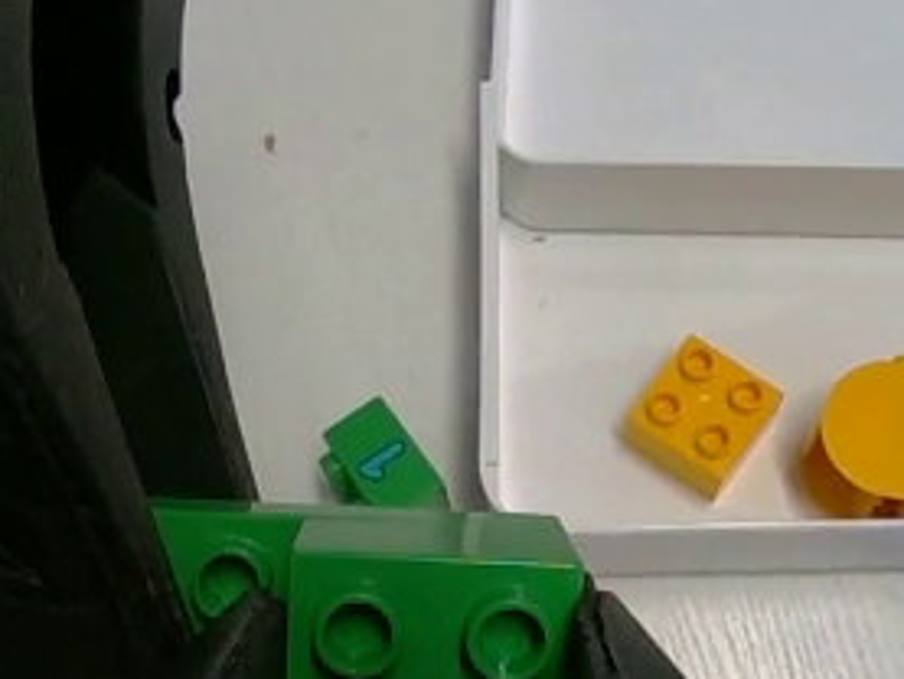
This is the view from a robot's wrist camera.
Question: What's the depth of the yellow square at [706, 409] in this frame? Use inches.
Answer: 13.8

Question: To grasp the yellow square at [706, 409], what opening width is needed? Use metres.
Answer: 0.031

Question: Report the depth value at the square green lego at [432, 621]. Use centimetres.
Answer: 13.7

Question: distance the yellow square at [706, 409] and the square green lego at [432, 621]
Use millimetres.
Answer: 226

